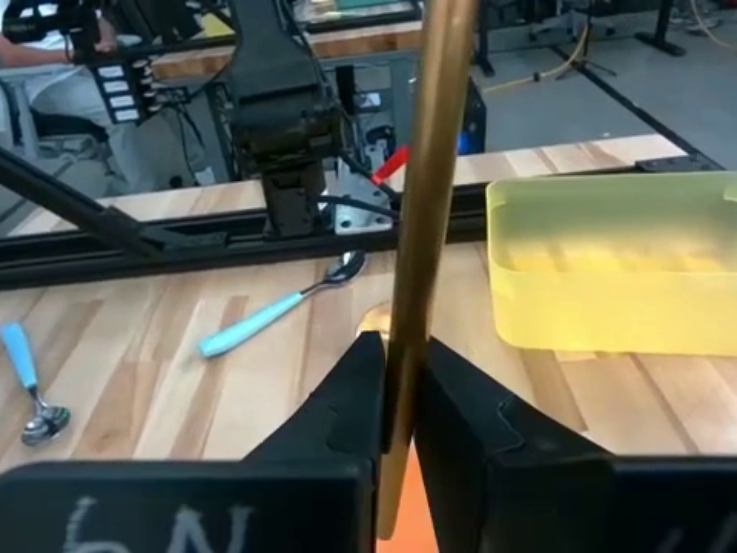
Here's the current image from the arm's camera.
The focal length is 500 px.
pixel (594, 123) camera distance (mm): 2793
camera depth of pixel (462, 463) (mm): 68
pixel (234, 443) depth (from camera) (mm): 295
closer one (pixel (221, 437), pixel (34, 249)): pixel (221, 437)
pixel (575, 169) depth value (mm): 534
